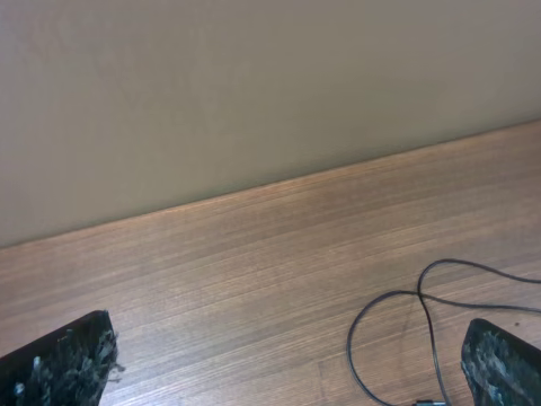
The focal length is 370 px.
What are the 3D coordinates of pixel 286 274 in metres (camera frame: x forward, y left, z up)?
(0.503, -0.023, -0.098)

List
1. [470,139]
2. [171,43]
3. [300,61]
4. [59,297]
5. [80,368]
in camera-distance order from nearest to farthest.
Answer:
1. [80,368]
2. [171,43]
3. [300,61]
4. [59,297]
5. [470,139]

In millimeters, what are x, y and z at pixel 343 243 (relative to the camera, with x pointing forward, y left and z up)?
(520, -105, -57)

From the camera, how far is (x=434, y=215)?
522 mm

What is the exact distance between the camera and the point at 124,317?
50.3 centimetres

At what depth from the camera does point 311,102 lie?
0.503 m

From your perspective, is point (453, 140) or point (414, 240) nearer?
point (414, 240)

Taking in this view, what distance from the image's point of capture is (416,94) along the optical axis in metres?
0.526

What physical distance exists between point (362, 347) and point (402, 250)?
14.6 cm

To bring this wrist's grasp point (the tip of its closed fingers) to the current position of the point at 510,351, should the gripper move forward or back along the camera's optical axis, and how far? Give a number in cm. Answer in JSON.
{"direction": "back", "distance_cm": 2.2}

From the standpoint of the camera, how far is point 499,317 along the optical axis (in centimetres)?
42.7

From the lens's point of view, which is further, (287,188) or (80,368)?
(287,188)

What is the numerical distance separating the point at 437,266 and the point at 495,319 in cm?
9.1

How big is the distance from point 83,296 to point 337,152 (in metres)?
0.434

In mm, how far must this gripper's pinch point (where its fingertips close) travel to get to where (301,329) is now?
384

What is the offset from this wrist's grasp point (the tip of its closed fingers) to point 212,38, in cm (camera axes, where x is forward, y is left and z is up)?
(31.4, 6.9, 21.6)

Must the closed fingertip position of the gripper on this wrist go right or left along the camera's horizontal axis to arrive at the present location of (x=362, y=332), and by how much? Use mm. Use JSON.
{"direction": "right", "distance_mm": 108}

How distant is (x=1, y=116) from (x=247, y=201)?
327mm

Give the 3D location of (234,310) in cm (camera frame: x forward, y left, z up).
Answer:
(48.5, 4.6, -14.2)

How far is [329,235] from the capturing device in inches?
20.88

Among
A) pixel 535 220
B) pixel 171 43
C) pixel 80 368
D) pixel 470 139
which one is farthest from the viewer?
pixel 470 139

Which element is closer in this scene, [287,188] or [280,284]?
[280,284]

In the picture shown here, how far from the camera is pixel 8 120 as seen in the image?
1.454 ft

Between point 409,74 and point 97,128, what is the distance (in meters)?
0.420

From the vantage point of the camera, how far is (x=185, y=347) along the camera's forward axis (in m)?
0.466

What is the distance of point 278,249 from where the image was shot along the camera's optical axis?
0.528m

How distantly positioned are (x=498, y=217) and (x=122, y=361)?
547 mm
